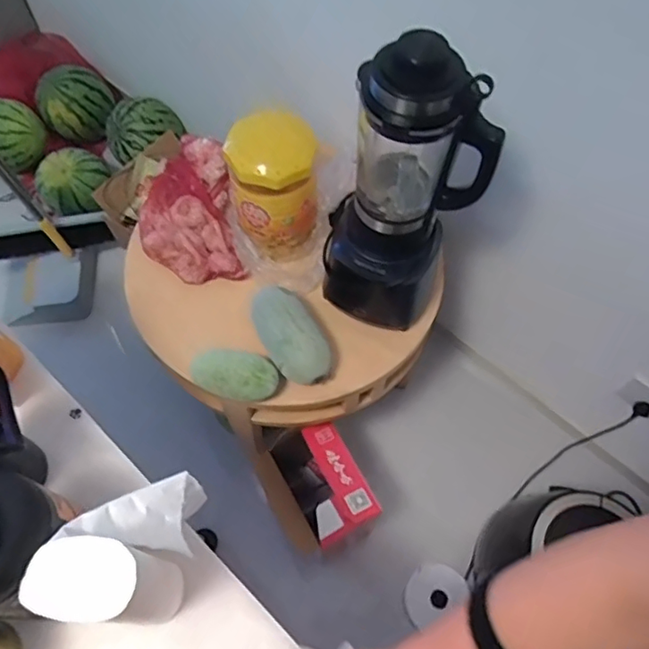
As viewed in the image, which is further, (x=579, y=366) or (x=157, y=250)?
(x=579, y=366)

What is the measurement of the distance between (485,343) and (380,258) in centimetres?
67.9

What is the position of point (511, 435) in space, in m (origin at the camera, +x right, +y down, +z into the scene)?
(0.477, 0.283, 1.446)

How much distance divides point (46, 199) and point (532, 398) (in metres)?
1.391

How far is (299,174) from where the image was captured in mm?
858

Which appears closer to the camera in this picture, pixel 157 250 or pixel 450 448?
pixel 157 250

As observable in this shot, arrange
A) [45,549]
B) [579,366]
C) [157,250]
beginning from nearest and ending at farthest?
[45,549]
[157,250]
[579,366]

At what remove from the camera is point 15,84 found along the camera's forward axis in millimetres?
1616

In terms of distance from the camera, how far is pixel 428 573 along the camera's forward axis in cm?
125.1

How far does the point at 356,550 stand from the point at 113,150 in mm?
1258

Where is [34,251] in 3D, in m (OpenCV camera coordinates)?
(-0.720, -0.181, 1.409)

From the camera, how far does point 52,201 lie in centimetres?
154.0

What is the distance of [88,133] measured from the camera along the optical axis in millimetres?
1689

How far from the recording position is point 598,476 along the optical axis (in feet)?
4.513

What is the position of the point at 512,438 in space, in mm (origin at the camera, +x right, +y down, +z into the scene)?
(478, 290, 1442)

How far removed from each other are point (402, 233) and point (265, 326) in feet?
0.874

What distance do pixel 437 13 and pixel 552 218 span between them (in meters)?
0.429

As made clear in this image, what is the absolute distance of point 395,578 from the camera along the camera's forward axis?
1.238 m

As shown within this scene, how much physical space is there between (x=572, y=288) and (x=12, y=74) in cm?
159.4

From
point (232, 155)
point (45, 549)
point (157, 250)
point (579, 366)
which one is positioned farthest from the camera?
point (579, 366)

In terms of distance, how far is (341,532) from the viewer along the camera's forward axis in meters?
1.031

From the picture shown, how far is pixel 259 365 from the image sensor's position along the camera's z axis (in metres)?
0.898

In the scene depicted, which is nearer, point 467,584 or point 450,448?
point 467,584
